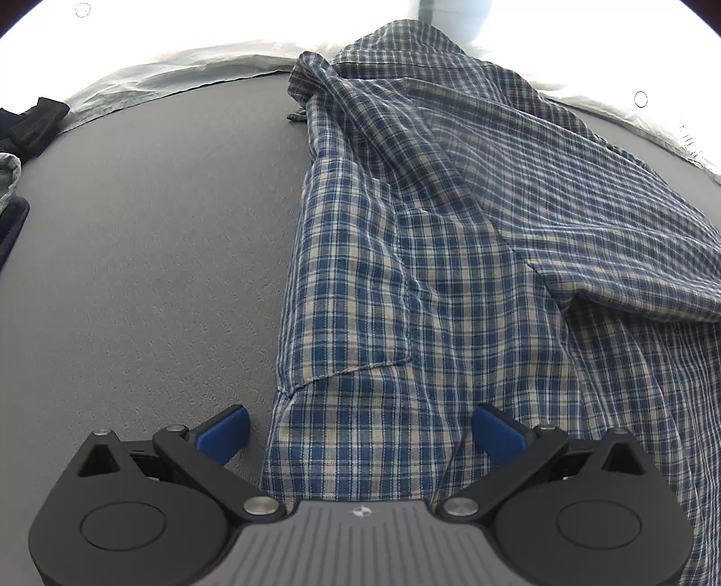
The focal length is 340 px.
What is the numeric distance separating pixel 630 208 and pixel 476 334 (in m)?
0.21

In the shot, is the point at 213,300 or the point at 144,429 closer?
the point at 144,429

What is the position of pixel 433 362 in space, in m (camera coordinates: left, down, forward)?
(-0.032, 0.030, 0.144)

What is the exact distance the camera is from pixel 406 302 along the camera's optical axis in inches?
6.00

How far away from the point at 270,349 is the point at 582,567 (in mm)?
162

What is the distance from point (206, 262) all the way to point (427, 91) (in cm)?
20.1

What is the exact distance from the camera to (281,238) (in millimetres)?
206

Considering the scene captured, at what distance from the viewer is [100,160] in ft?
0.89

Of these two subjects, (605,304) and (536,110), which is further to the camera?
(536,110)

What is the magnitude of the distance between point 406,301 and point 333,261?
38mm

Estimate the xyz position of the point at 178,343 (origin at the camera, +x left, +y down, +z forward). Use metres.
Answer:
(0.103, 0.027, 0.170)

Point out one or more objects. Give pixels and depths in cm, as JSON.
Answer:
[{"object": "plaid shirt", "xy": [452, 270], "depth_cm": 16.5}]

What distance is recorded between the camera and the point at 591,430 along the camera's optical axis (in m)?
0.13

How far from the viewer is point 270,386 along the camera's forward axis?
0.16 m

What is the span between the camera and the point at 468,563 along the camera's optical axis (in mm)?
40

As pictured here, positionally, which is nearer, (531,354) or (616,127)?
(531,354)

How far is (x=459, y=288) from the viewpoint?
0.16 meters

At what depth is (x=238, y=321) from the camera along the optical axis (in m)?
0.18
